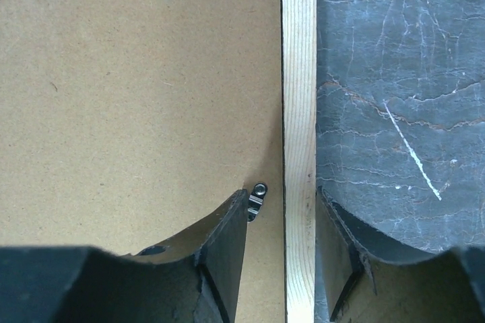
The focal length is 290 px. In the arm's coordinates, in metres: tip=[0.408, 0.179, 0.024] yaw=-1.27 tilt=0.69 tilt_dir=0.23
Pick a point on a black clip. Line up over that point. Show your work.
Black clip: at (256, 200)
Where the gripper would land: (280, 190)
Error right in the image ≈ -0.014 m
Error up in the image ≈ -0.007 m
Image right, in the arm's axes = (cos(yaw), sin(yaw)) = (cos(-1.27), sin(-1.27)) = (0.296, -0.955)
Image up, in the arm's axes = (-sin(yaw), cos(yaw)) = (0.955, 0.296)
Move = error right · image right + error up · image up = -0.014 · (0.296, -0.955) + (-0.007) · (0.955, 0.296) = (-0.011, 0.011) m
Target = tip + move = (0.408, 0.179) + (-0.011, 0.011) = (0.397, 0.190) m
Distance to move = √((-0.011)² + 0.011²) = 0.016 m
Lined up before moving (within 0.02 m)? 0.016 < 0.02, so yes
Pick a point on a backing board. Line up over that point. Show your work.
Backing board: at (135, 101)
Where the gripper would land: (280, 190)
Error right in the image ≈ -0.074 m
Error up in the image ≈ 0.047 m
Image right, in the arm's axes = (cos(yaw), sin(yaw)) = (cos(-1.27), sin(-1.27)) = (0.296, -0.955)
Image up, in the arm's axes = (-sin(yaw), cos(yaw)) = (0.955, 0.296)
Move = error right · image right + error up · image up = -0.074 · (0.296, -0.955) + 0.047 · (0.955, 0.296) = (0.023, 0.085) m
Target = tip + move = (0.408, 0.179) + (0.023, 0.085) = (0.431, 0.264) m
Distance to move = √(0.023² + 0.085²) = 0.088 m
Lined up before moving (within 0.02 m)? 0.088 ≥ 0.02, so no
